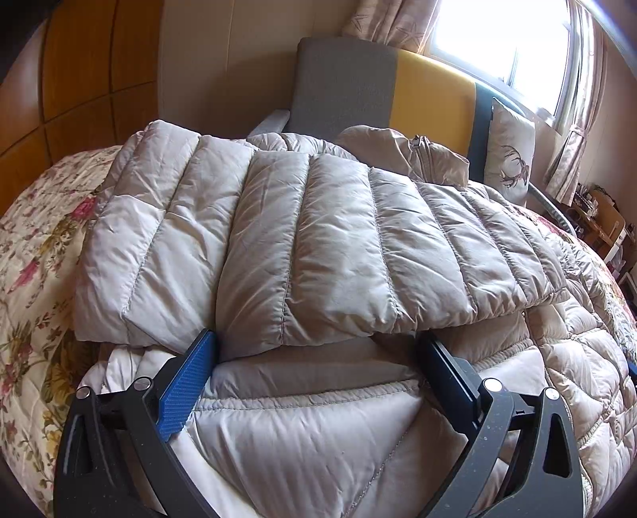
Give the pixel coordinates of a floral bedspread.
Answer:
(28, 255)

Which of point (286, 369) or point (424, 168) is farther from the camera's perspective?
point (424, 168)

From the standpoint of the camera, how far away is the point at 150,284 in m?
0.089

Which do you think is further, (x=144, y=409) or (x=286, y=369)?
(x=286, y=369)

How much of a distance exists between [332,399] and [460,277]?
0.252 feet

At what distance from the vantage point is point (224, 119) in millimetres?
1031

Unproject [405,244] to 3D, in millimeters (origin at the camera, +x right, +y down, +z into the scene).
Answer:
(41, -10, 110)

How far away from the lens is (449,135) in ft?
2.685

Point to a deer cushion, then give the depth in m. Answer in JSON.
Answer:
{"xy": [510, 159], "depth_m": 0.729}

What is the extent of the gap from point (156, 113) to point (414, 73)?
4.416 feet

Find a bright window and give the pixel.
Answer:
(502, 40)

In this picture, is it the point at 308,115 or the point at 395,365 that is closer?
the point at 395,365

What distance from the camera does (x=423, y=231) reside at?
0.383 ft

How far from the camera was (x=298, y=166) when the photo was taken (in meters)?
0.139

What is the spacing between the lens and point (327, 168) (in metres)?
0.142

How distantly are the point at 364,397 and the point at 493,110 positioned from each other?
118.4 centimetres

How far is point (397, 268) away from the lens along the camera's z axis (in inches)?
3.95

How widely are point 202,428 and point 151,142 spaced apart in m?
0.159

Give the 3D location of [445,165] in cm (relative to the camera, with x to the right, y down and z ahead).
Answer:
(14.6, -11.6, 24.0)

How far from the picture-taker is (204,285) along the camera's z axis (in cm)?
10.2
